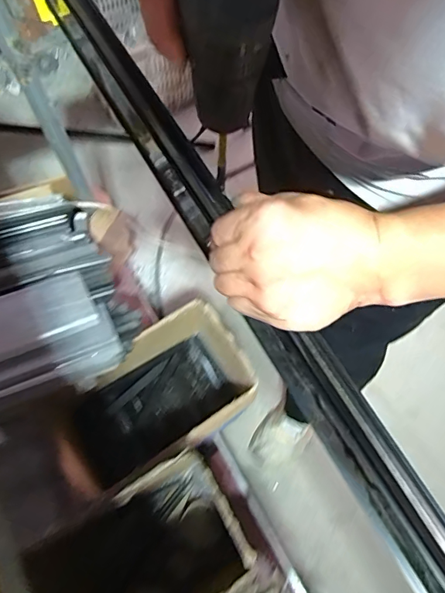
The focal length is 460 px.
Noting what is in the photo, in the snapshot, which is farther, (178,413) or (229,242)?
(178,413)

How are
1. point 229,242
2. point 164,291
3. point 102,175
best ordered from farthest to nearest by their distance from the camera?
1. point 102,175
2. point 164,291
3. point 229,242

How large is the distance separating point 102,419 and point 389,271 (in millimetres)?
790

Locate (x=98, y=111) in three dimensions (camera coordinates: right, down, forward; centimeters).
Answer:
(-43.2, -64.4, 159.6)

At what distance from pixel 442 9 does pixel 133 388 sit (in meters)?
0.903

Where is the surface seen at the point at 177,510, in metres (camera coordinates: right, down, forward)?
(-0.092, 0.435, 0.928)

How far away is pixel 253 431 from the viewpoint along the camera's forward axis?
1.164 meters

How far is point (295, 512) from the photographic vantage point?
1091 mm

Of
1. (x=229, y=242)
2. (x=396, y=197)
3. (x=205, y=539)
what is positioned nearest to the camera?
(x=229, y=242)

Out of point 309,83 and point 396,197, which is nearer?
point 309,83

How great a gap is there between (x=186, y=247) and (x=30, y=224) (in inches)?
22.07

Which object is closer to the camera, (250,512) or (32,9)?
(32,9)

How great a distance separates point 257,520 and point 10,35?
949 millimetres

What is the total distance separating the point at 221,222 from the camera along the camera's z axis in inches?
12.28

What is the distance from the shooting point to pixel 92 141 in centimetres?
145.0

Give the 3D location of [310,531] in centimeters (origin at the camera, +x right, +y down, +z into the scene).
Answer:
(20.5, 54.9, 107.0)

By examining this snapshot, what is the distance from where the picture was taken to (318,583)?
1008mm

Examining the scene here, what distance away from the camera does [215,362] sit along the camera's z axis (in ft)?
3.241

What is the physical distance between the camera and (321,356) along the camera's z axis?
319 millimetres

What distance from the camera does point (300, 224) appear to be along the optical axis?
282mm

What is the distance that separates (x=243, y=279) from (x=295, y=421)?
86.5 cm

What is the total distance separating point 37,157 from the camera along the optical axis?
1.526 meters

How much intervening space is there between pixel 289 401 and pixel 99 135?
1017mm
